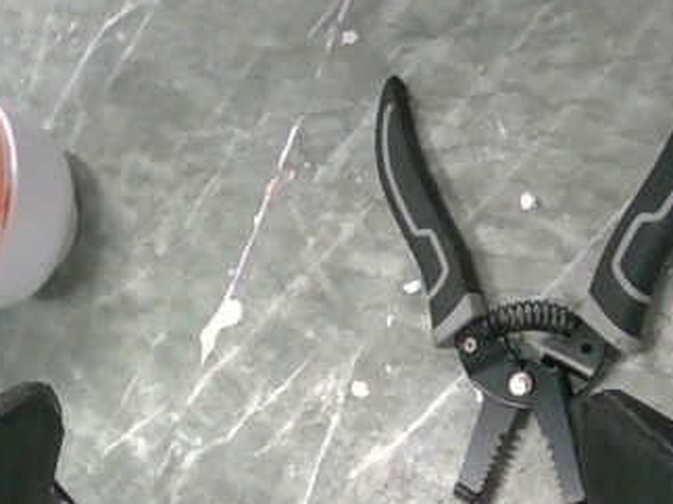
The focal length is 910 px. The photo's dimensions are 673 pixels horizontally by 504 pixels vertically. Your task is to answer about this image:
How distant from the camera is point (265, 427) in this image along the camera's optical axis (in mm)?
370

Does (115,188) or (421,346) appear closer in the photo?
(421,346)

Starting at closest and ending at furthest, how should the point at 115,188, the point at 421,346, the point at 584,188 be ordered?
1. the point at 584,188
2. the point at 421,346
3. the point at 115,188

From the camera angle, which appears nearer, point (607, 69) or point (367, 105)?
point (607, 69)

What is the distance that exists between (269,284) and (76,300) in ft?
0.455

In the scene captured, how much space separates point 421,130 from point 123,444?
0.208m

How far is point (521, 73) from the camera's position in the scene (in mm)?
317

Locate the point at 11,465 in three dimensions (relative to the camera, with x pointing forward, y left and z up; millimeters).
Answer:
(129, 47, -31)

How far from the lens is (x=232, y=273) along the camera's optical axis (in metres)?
0.396

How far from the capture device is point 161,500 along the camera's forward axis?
404 millimetres

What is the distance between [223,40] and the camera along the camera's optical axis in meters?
0.423

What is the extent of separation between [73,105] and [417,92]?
0.755 feet

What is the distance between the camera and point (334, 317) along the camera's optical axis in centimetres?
35.4

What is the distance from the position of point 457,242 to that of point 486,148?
3.5cm

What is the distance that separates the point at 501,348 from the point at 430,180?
7.0 centimetres

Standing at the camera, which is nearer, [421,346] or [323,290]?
[421,346]

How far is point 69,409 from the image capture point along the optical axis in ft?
1.505

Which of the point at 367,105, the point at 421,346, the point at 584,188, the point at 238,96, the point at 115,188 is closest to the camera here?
the point at 584,188

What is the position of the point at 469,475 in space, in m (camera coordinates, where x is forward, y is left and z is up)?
(0.299, -0.045, -0.075)

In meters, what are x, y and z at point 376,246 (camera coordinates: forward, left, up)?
(0.347, -0.015, 0.002)

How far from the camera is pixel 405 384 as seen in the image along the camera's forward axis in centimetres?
32.9

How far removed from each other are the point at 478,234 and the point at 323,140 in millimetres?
87

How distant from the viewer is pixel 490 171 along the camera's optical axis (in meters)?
0.319
